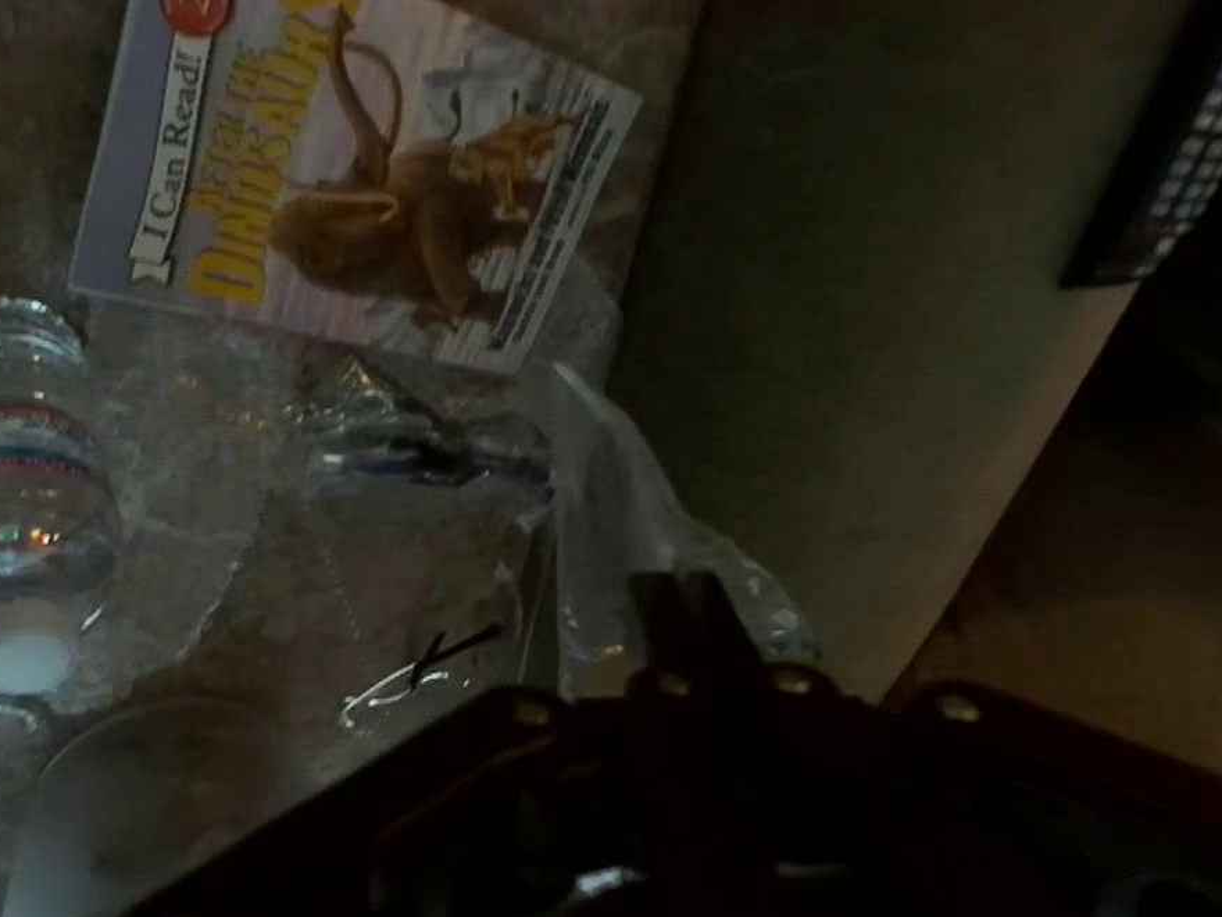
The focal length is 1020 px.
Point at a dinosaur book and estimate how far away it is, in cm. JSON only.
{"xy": [357, 150], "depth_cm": 43.1}
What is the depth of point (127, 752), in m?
0.571
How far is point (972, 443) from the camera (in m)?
0.516
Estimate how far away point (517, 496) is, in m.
0.586
